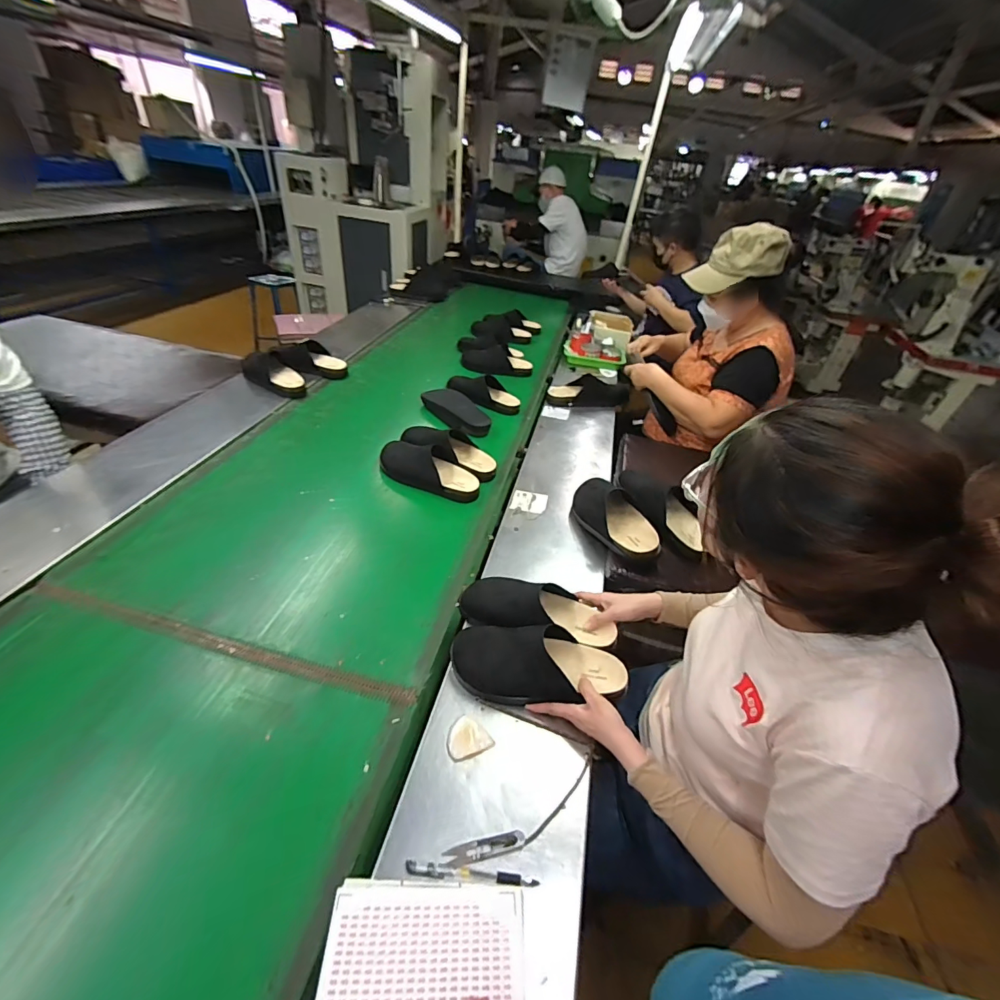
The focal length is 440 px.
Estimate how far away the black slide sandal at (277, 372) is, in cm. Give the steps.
Opposite edges: (241, 361), (306, 393)
True size ≈ 24.1 cm
Size in pixels = √((306 - 241)² + (393 - 361)²) = 72 px
Distance = focal length × true size / size in pixels = 440 × 24.1 / 72 = 147.3 cm
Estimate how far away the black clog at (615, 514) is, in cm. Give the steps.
Opposite edges: (581, 484), (655, 557)
True size ≈ 23.2 cm
Size in pixels = √((655 - 581)² + (557 - 484)²) = 104 px
Distance = focal length × true size / size in pixels = 440 × 23.2 / 104 = 98.2 cm
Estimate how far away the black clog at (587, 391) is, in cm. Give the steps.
Opposite edges: (548, 389), (629, 392)
True size ≈ 29.0 cm
Size in pixels = √((629 - 548)² + (392 - 389)²) = 81 px
Distance = focal length × true size / size in pixels = 440 × 29.0 / 81 = 157.5 cm
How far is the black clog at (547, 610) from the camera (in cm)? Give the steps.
Opposite edges: (458, 600), (617, 631)
True size ≈ 29.1 cm
Size in pixels = √((617 - 458)² + (631 - 600)²) = 162 px
Distance = focal length × true size / size in pixels = 440 × 29.1 / 162 = 79.0 cm
